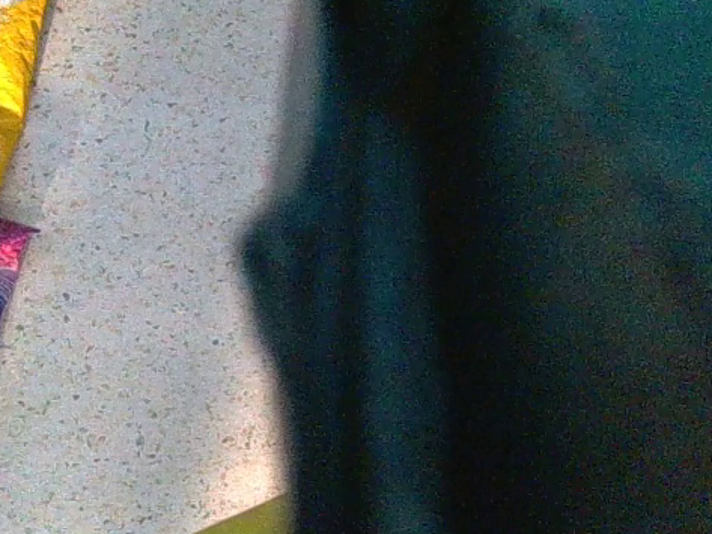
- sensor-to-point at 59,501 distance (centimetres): 28.0
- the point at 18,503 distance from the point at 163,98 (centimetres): 22.4
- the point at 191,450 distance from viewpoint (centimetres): 29.8
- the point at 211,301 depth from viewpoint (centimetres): 31.5
